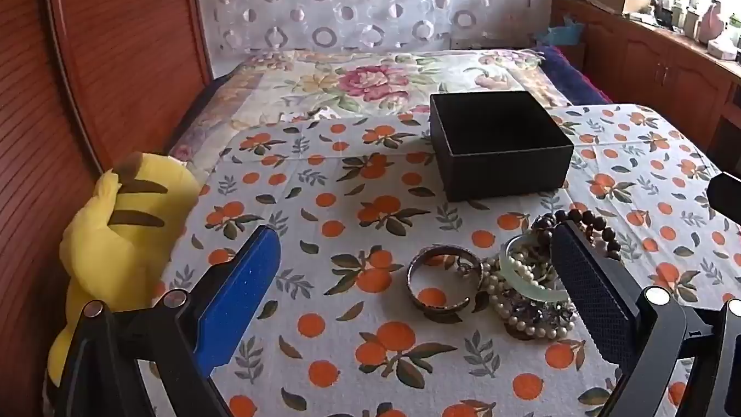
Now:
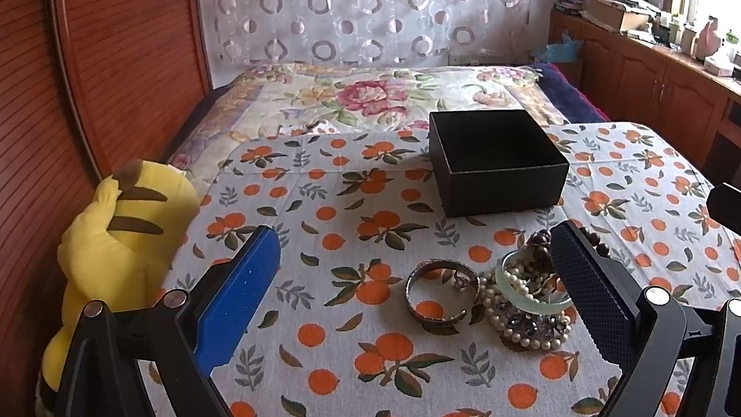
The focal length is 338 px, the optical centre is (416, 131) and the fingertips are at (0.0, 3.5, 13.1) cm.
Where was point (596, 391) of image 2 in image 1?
[603, 381]
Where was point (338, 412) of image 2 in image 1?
[340, 405]
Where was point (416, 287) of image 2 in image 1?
[418, 274]
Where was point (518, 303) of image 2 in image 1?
[522, 290]
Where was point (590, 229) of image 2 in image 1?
[595, 212]
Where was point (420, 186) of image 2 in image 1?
[421, 170]
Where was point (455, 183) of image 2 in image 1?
[457, 166]
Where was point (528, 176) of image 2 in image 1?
[531, 159]
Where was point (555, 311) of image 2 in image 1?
[561, 298]
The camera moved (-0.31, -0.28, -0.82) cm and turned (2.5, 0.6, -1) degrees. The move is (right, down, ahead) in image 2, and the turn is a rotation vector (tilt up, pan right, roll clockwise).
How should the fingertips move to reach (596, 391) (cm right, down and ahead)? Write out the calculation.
In image 1: (603, 381)
Lens distortion: too large to triangulate
Estimated depth ~ 16.0 cm
Right of the camera ~ 12.8 cm
Down from the camera ~ 18.5 cm
Offset = (right, down, depth) - fingertips = (12.8, 18.5, 16.0) - (0.0, 3.5, 13.1) = (12.8, 15.0, 2.9) cm
Between the fingers? no
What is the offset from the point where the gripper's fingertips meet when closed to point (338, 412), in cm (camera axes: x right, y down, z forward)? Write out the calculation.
In image 1: (340, 405)
Lens distortion: too large to triangulate
Estimated depth ~ 15.8 cm
Right of the camera ~ -5.0 cm
Down from the camera ~ 18.2 cm
Offset = (right, down, depth) - fingertips = (-5.0, 18.2, 15.8) - (0.0, 3.5, 13.1) = (-5.0, 14.7, 2.7) cm
Between the fingers? no
